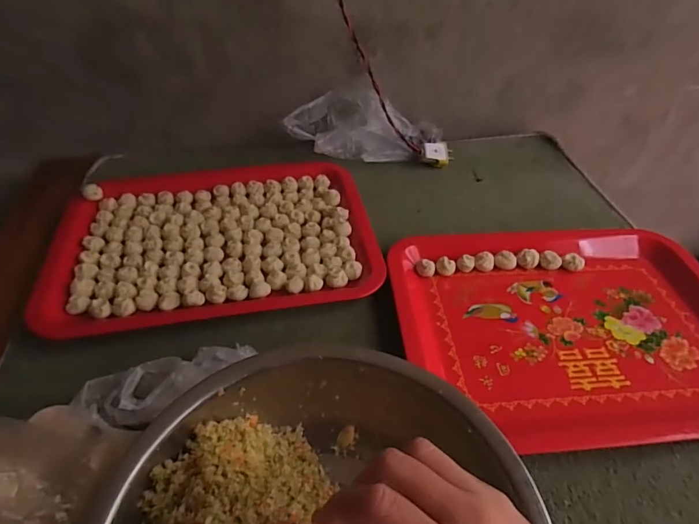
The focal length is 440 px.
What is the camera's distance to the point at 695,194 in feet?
3.119

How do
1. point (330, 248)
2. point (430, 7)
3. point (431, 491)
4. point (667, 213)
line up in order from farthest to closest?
point (667, 213), point (430, 7), point (330, 248), point (431, 491)

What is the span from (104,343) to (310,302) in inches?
8.20

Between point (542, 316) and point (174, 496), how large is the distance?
395 millimetres

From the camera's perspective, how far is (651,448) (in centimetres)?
38.3

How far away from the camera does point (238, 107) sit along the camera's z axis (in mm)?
691

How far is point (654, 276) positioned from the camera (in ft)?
1.750

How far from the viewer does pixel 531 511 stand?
11.28 inches

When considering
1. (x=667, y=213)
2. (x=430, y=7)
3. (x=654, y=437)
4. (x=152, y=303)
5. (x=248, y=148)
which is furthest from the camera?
(x=667, y=213)

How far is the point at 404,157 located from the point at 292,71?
0.214 m

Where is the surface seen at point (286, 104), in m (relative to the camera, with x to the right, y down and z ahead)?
(-0.099, -0.248, 0.700)

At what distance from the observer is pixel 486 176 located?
2.278 feet

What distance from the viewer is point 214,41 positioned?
24.61 inches

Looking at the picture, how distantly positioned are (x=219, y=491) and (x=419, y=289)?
299 millimetres

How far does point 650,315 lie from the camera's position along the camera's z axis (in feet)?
1.604

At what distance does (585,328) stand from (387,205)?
29.4 centimetres

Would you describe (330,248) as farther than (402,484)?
Yes

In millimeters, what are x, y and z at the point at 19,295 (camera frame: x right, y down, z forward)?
(-359, 37, 489)

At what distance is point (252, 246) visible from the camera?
541 mm

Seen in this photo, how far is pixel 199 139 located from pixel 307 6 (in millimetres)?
256

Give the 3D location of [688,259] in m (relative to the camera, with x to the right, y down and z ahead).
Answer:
(0.407, -0.003, 0.527)

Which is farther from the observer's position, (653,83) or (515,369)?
(653,83)

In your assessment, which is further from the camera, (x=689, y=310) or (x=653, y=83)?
(x=653, y=83)
